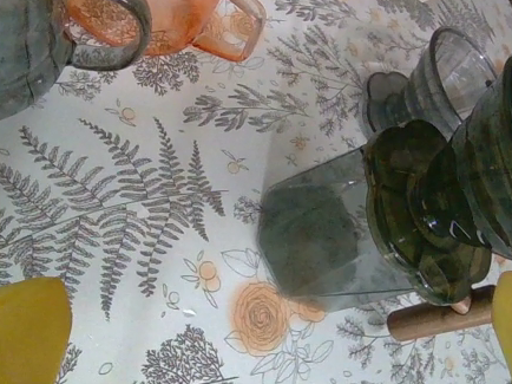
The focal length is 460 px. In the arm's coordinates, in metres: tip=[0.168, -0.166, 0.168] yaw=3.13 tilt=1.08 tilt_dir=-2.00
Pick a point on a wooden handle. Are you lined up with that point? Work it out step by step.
Wooden handle: at (427, 319)
Spot straight below the gripper: (68, 336)
Offset right in the picture ≈ 0.203 m
Offset up in the picture ≈ 0.013 m
Picture right, in the arm's axes = (cos(yaw), sin(yaw)) = (cos(3.13), sin(3.13)) = (-1.000, 0.012)
Picture up, in the arm's axes = (-sin(yaw), cos(yaw)) = (-0.012, -1.000)
Move = offset right × picture right + offset up × picture up = 0.203 × (-1.000, 0.012) + 0.013 × (-0.012, -1.000) = (-0.203, -0.011) m
Target = tip + move = (0.168, -0.166) + (-0.203, -0.011) = (-0.035, -0.177) m
Distance to move = √((-0.203)² + (-0.011)²) = 0.203 m
Lined up (within 0.02 m)? 0.203 ≥ 0.02, so no
